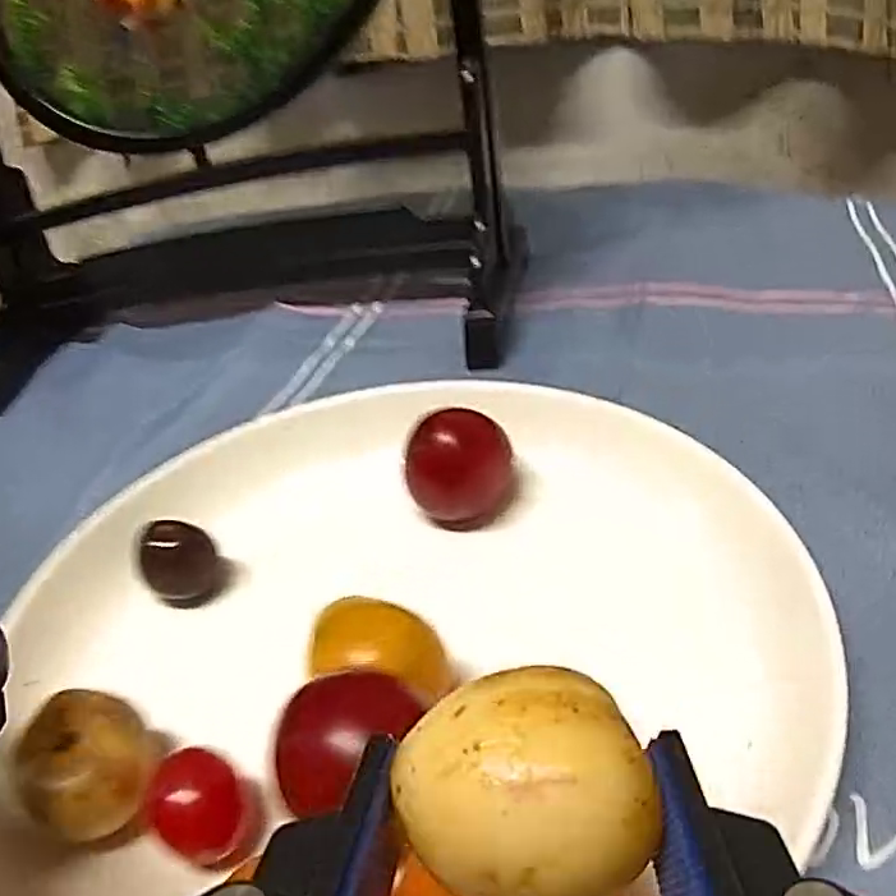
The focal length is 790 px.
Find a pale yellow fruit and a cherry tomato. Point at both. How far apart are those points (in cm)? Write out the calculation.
Pale yellow fruit: at (522, 785), depth ≈ 9.6 cm
Cherry tomato: at (458, 451), depth ≈ 25.8 cm
Gap across the image ≈ 6.7 cm
Depth gap = 25.8 − 9.6 = 16.2 cm
Straight-line distance = √(gap across the image² + depth gap²) = √(6.7² + 16.2²) = 17.5 cm
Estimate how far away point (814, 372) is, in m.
0.322
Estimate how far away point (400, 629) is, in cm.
19.8
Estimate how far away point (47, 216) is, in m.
0.419
